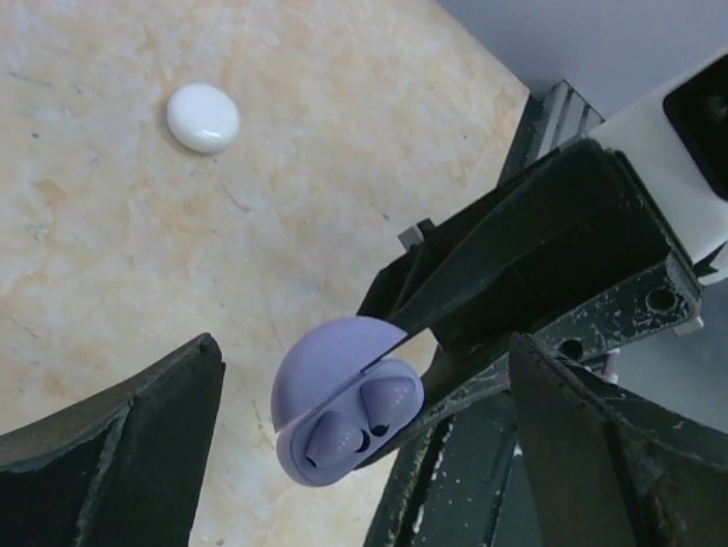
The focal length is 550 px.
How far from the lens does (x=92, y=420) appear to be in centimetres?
8.8

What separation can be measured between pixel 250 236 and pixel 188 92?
104 millimetres

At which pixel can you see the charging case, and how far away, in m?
(329, 405), 0.148 m

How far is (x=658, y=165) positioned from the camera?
0.594 ft

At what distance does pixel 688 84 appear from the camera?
6.47 inches

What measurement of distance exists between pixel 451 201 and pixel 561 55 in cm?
27.3

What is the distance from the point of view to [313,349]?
5.72 inches

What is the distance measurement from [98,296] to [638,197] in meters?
0.280

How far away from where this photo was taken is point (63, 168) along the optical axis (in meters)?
0.325

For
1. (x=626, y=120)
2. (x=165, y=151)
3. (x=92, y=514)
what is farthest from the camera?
(x=165, y=151)

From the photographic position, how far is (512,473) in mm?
415

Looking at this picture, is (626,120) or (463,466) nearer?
(626,120)

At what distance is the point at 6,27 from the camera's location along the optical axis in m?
0.336

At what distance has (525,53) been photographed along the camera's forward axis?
636mm

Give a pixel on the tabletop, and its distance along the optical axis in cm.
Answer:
(36, 222), 30.8 cm

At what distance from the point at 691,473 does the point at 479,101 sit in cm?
54.4

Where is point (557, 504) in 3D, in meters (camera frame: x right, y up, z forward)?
(0.039, -0.047, 0.110)

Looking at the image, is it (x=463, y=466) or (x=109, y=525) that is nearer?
(x=109, y=525)

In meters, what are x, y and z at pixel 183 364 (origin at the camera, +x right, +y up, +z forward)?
(-0.040, -0.020, 0.120)
